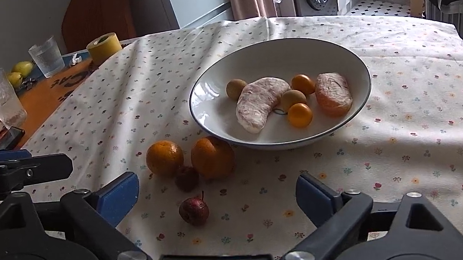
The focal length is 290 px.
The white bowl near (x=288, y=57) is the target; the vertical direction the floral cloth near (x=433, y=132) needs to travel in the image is up.
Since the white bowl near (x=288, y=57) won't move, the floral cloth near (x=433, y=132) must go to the left in the image to meet it.
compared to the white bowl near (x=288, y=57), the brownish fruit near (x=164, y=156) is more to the left in this shot.
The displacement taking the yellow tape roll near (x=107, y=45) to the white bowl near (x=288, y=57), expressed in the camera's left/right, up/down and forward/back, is 356 millimetres to the right, 77 millimetres down and 246 millimetres back.
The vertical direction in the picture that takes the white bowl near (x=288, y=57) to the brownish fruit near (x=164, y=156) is down.
